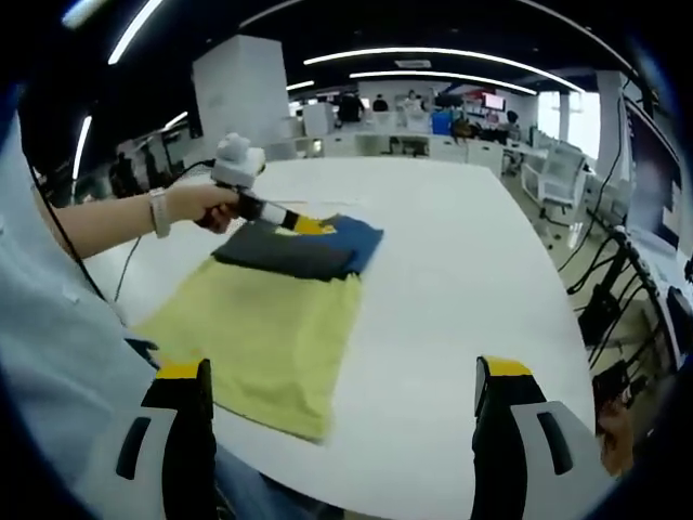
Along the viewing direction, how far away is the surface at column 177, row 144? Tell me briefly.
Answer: It's about 4212 mm away.
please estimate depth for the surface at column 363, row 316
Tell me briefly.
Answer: Looks like 291 mm.
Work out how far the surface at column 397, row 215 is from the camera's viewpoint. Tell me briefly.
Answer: The depth is 516 mm.
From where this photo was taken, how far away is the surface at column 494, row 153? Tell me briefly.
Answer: 1719 mm or so.
